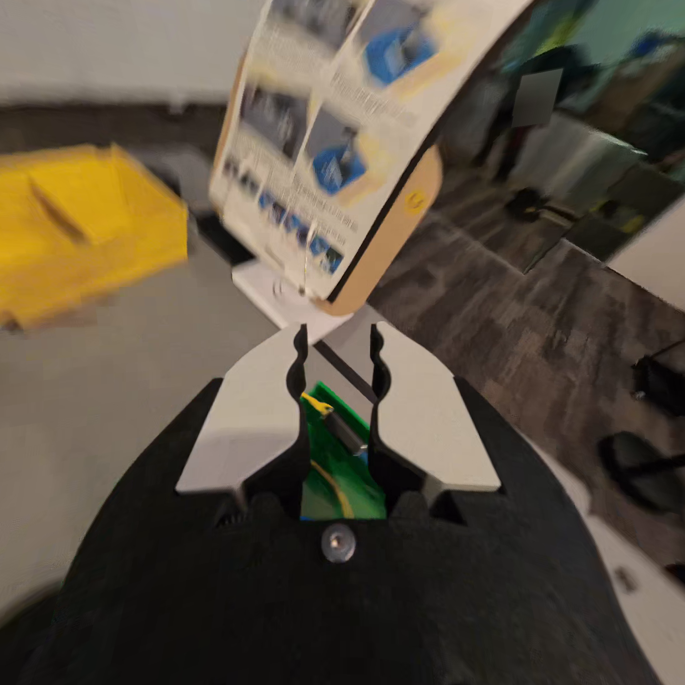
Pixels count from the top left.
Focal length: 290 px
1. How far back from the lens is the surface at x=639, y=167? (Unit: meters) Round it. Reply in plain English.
From where the picture was taken, the surface at x=639, y=167 is about 2.61 meters away.
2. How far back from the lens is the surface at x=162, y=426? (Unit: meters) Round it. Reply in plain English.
From where the picture was taken, the surface at x=162, y=426 is about 0.39 meters away.
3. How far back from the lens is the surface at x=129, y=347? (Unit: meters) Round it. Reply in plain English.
From where the picture was taken, the surface at x=129, y=347 is about 0.44 meters away.
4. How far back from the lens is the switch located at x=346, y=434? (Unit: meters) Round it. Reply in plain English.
From where the picture was taken, the switch located at x=346, y=434 is about 0.33 meters away.
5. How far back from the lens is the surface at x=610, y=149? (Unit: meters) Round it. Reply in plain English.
From where the picture was taken, the surface at x=610, y=149 is about 3.15 meters away.
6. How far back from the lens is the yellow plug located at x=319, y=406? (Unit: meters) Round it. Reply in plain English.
From where the picture was taken, the yellow plug located at x=319, y=406 is about 0.35 meters away.
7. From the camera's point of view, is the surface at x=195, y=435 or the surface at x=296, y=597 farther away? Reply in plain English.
Out of the surface at x=296, y=597 and the surface at x=195, y=435, the one further from the camera is the surface at x=195, y=435.
